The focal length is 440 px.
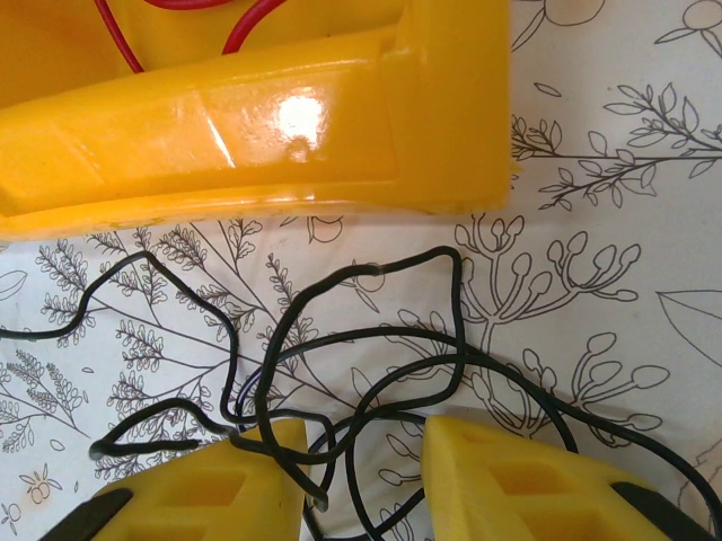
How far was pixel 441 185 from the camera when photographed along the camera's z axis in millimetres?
62

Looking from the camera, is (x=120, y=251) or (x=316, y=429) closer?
(x=316, y=429)

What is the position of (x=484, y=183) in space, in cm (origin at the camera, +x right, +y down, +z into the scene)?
(1.7, -1.2, 6.1)

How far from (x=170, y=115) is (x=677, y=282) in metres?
0.092

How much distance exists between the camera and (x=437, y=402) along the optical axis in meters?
0.094

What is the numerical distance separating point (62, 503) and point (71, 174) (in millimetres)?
111

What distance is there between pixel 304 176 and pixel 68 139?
0.147ft

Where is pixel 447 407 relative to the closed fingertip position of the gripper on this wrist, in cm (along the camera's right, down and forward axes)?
(1.6, -0.6, 0.0)

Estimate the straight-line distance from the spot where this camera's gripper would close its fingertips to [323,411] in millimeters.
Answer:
15

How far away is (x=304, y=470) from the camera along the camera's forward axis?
0.089 m

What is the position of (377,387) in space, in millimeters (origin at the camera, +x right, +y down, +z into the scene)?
(3, 26, 99)

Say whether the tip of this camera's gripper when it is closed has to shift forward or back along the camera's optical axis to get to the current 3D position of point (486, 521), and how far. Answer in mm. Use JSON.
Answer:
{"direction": "back", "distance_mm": 37}

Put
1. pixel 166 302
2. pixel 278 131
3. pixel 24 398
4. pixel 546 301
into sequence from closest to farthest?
pixel 278 131 < pixel 546 301 < pixel 166 302 < pixel 24 398

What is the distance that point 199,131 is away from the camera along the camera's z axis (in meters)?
0.069

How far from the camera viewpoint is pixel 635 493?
6.0cm

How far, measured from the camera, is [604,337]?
0.083 metres

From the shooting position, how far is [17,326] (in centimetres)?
14.6

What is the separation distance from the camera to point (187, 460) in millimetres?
72

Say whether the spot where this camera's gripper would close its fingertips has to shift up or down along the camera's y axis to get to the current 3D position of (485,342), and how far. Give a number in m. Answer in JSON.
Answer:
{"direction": "up", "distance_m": 0.021}

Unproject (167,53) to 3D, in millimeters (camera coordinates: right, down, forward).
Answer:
(-55, -60, 121)

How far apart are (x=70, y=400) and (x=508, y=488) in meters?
0.131

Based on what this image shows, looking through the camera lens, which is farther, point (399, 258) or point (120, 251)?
point (120, 251)

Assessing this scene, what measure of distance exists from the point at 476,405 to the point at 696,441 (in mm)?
38

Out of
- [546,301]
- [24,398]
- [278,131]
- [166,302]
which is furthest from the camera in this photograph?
[24,398]

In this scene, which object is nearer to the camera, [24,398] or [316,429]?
[316,429]

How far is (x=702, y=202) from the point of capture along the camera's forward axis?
79 mm
